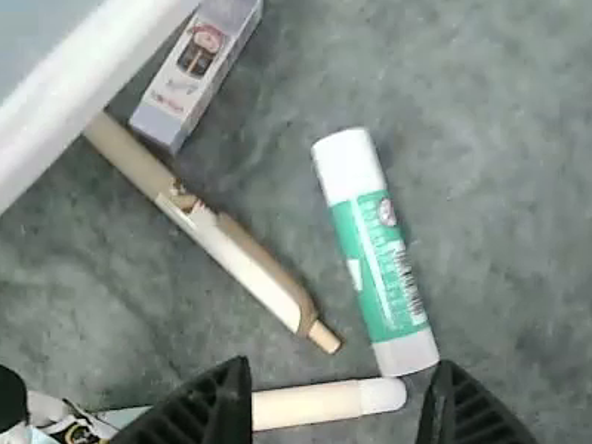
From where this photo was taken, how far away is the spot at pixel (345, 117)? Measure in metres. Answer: 0.239 m.
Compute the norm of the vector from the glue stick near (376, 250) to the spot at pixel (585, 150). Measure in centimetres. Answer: 9.2 cm.
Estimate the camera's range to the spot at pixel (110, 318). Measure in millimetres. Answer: 223 mm.
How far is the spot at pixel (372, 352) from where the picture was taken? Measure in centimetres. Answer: 22.7 cm.
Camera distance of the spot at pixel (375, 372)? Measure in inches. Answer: 8.9 in.
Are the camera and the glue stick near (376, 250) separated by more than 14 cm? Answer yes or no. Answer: Yes.
